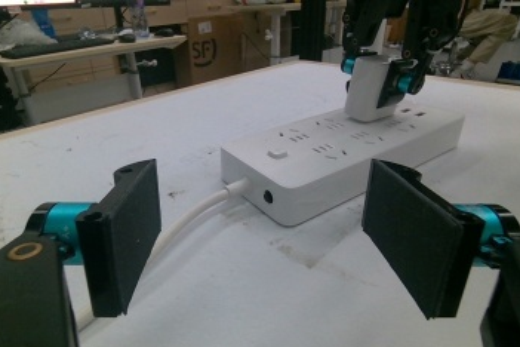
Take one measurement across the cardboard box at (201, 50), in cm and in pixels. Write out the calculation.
Physical size: about 58.9 cm
Edge pixels: (175, 53), (240, 47)
Size in the image = sqrt((240 - 175)^2 + (53 - 47)^2) = 65 px
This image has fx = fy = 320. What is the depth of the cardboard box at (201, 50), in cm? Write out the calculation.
Depth = focal length * physical size / size in the image = 320 * 58.9 / 65 = 290.0 cm
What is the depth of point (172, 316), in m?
0.151
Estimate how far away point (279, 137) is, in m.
0.259
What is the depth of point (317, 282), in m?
0.166
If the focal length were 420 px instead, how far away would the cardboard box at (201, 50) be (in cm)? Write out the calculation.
Depth = focal length * physical size / size in the image = 420 * 58.9 / 65 = 380.6 cm
